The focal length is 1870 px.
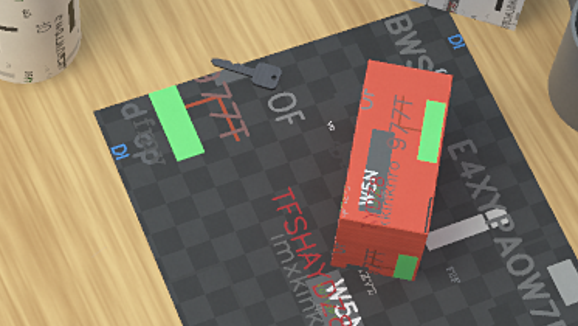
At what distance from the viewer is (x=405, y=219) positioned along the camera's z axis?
124.4 cm

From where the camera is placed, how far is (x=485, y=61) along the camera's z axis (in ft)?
4.580

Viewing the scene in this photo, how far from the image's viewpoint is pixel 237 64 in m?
1.376

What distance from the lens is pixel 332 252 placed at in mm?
1314
